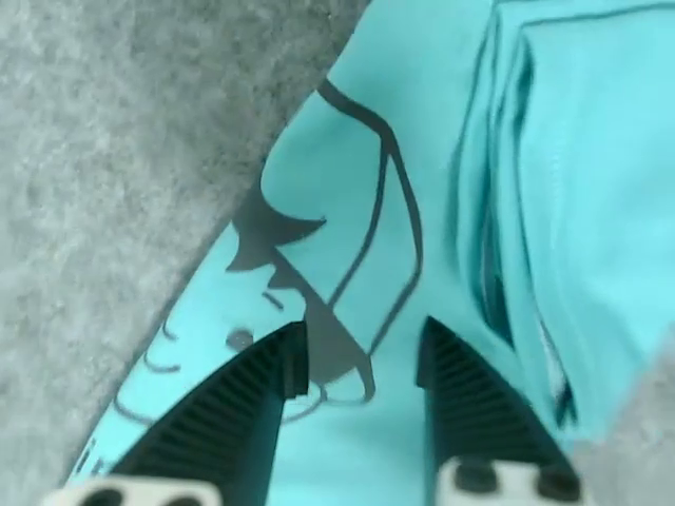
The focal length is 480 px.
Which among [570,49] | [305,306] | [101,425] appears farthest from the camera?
[101,425]

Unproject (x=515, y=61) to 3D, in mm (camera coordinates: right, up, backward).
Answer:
(48, 52, -128)

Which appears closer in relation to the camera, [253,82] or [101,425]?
[253,82]

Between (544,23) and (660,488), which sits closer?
(544,23)

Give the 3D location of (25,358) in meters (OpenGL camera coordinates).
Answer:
(-0.115, -0.039, -0.176)

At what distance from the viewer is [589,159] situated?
0.13 meters

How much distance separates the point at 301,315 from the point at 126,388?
0.07m

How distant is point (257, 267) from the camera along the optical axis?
0.520 feet

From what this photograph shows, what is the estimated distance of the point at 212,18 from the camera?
139 millimetres

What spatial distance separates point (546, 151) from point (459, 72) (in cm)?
3.3

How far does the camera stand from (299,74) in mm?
142

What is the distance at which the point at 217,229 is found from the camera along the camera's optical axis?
0.518 feet

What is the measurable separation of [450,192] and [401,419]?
7.7cm

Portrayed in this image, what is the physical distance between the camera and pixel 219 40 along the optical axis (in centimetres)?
14.1

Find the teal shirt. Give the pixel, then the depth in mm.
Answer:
(548, 159), 133 mm

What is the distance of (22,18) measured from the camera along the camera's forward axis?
141mm

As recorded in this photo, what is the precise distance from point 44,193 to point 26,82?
1.36 inches

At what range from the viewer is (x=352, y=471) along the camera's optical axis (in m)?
0.17
